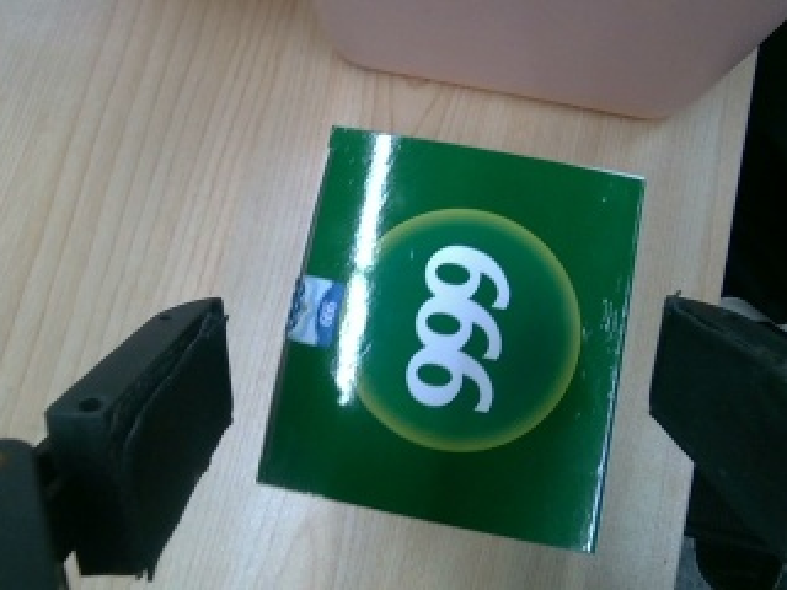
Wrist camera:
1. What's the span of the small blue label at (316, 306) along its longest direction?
roughly 1.6 cm
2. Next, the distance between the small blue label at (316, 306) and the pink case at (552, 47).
roughly 11.9 cm
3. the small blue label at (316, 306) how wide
roughly 1.0 cm
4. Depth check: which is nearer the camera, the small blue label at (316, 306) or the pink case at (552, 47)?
the small blue label
